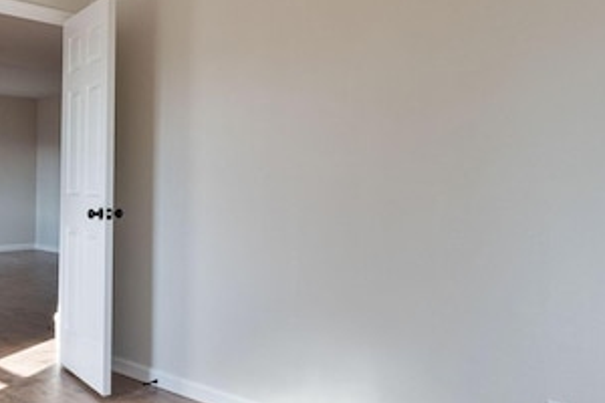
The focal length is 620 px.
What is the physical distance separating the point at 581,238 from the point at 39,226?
10175mm

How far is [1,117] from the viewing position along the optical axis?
34.7 feet

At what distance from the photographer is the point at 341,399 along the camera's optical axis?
2.79 meters

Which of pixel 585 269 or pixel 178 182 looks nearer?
pixel 585 269

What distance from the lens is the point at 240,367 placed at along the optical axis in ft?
10.9

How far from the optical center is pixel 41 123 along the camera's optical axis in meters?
10.9

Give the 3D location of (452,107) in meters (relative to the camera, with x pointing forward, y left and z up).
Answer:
(2.32, -0.58, 0.36)

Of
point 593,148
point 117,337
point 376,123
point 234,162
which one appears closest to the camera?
point 593,148

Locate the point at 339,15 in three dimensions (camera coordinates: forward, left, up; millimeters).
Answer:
(2761, -175, 835)

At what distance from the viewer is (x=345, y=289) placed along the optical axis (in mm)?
2762

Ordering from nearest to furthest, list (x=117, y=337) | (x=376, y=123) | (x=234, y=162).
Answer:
(x=376, y=123) → (x=234, y=162) → (x=117, y=337)

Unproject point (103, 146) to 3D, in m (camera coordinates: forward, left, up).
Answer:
(3.68, 1.05, 0.31)

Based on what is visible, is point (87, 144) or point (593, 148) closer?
point (593, 148)

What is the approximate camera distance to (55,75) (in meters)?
8.53

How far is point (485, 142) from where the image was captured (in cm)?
222

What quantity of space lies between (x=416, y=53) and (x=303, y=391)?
1.63 meters

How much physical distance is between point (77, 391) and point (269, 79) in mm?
2038

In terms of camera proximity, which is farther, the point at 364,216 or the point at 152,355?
the point at 152,355

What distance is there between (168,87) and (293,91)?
1.04 m

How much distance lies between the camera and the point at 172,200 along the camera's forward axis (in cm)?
374

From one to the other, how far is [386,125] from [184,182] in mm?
1475

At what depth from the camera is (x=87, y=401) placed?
359 cm

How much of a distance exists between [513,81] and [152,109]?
237 cm
